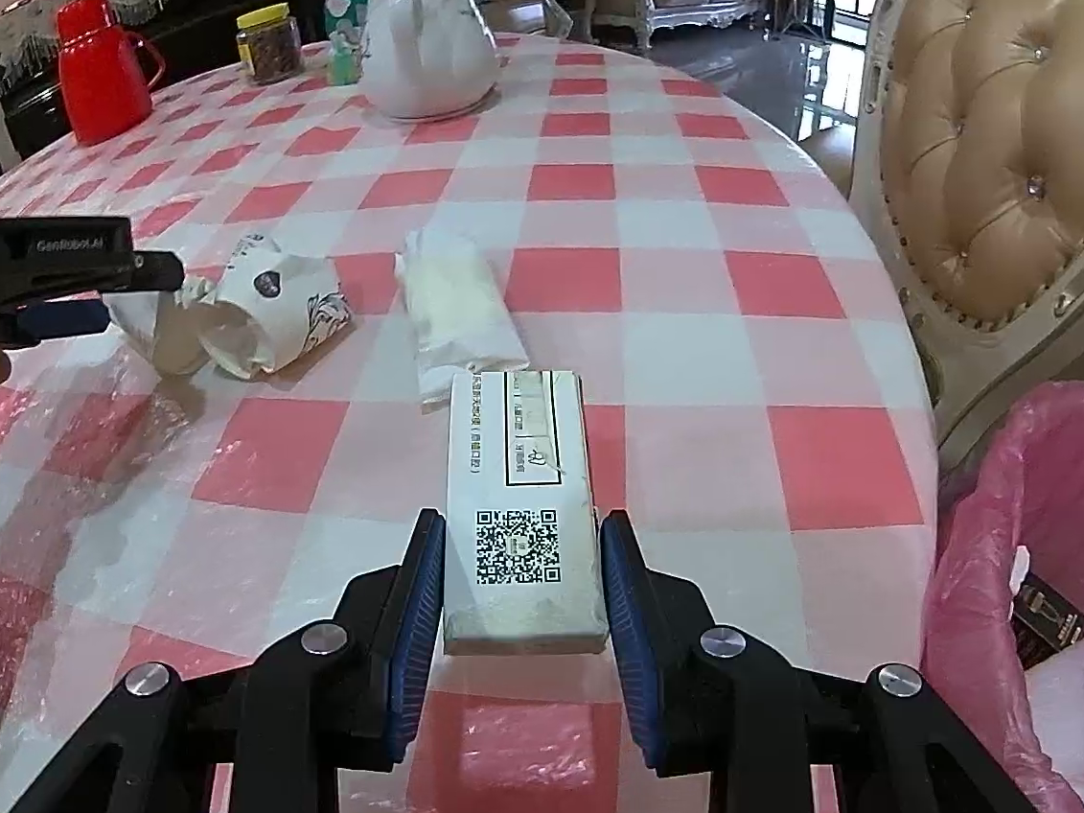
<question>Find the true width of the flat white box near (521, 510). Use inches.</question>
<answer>Roughly 1.2 inches.</answer>
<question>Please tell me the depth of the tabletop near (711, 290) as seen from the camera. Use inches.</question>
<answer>Roughly 10.9 inches.</answer>
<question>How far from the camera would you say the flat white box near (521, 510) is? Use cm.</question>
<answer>Roughly 12.1 centimeters.</answer>
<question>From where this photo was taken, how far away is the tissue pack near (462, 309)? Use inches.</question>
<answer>Roughly 9.5 inches.</answer>
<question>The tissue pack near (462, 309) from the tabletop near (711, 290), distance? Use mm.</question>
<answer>Roughly 123 millimeters.</answer>
